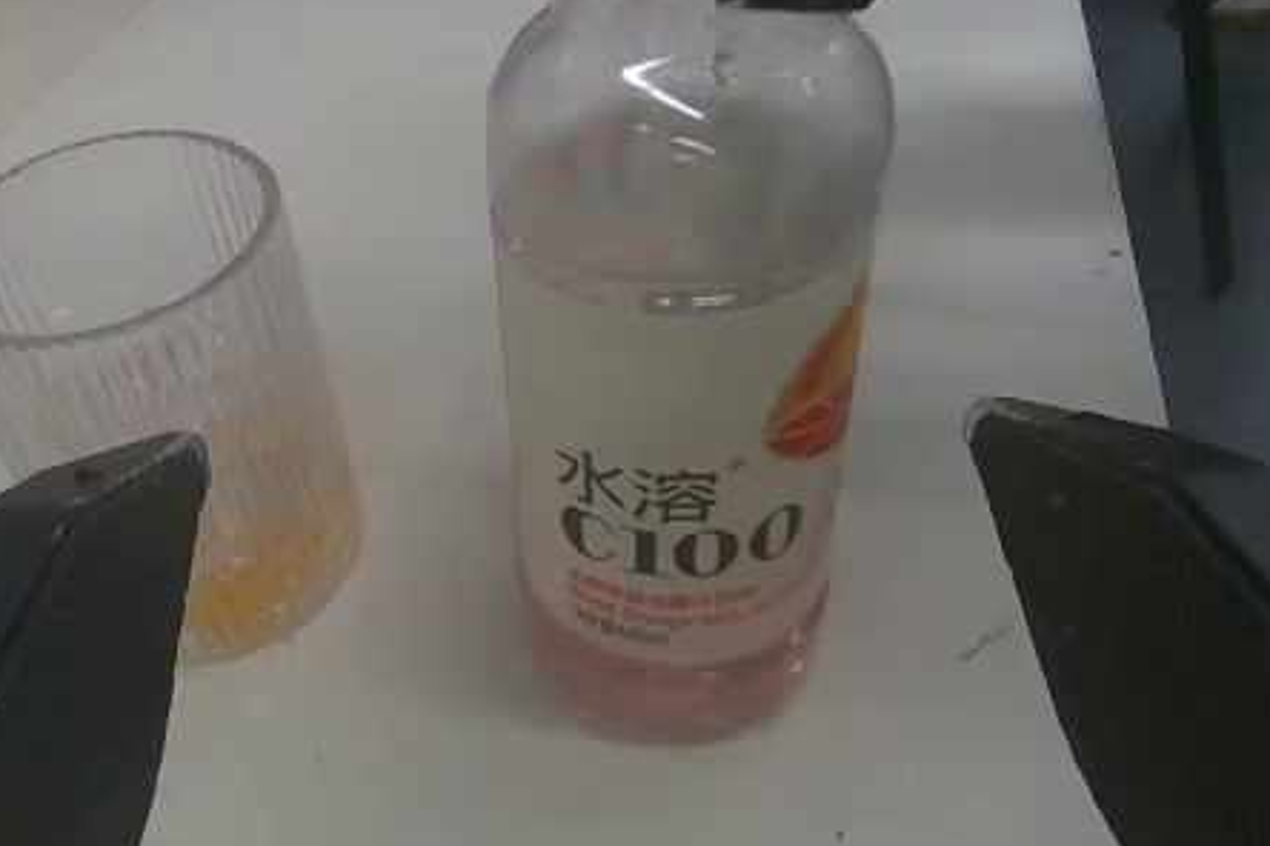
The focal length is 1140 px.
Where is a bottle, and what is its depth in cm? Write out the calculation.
Location: (687, 144)
Edge pixels: (493, 204), (876, 204)
Apparent size = 876 − 493 = 383 px
Real size ≈ 5.4 cm
Depth = focal length × real size ÷ apparent size = 1140 × 5.4 ÷ 383 = 16.1 cm
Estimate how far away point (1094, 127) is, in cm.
35.2
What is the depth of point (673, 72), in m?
0.149
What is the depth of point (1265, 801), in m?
0.064
